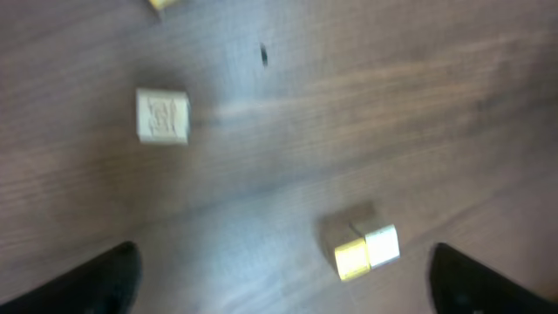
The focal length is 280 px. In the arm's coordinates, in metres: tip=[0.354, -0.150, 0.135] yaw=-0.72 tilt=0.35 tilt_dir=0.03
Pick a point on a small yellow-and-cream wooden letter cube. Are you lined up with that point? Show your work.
Small yellow-and-cream wooden letter cube: at (163, 105)
Going straight down, the gripper lands at: (233, 161)
Gap right in the picture ≈ -0.047 m
Gap up in the picture ≈ 0.047 m
Picture right, in the arm's axes = (cos(yaw), sin(yaw)) = (cos(-0.72), sin(-0.72)) = (0.752, -0.659)
Picture up, in the arm's axes = (-sin(yaw), cos(yaw)) = (0.659, 0.752)
Move = gap right * picture right + gap up * picture up = -0.047 * (0.752, -0.659) + 0.047 * (0.659, 0.752) = (-0.004, 0.066) m
Goal = tip + move = (0.354, -0.150) + (-0.004, 0.066) = (0.350, -0.084) m
Distance to move = sqrt((-0.004)^2 + 0.066^2) = 0.066 m
Lined up (within 0.02 m)? 0.066 >= 0.02, so no
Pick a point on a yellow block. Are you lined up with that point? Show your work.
Yellow block: at (351, 253)
Going straight down, the gripper lands at: (233, 161)
Gap right in the picture ≈ 0.096 m
Gap up in the picture ≈ -0.081 m
Picture right, in the arm's axes = (cos(yaw), sin(yaw)) = (cos(-0.72), sin(-0.72)) = (0.752, -0.659)
Picture up, in the arm's axes = (-sin(yaw), cos(yaw)) = (0.659, 0.752)
Move = gap right * picture right + gap up * picture up = 0.096 * (0.752, -0.659) + (-0.081) * (0.659, 0.752) = (0.019, -0.124) m
Goal = tip + move = (0.354, -0.150) + (0.019, -0.124) = (0.373, -0.274) m
Distance to move = sqrt(0.019^2 + (-0.124)^2) = 0.125 m
Lined up (within 0.02 m)? 0.125 >= 0.02, so no
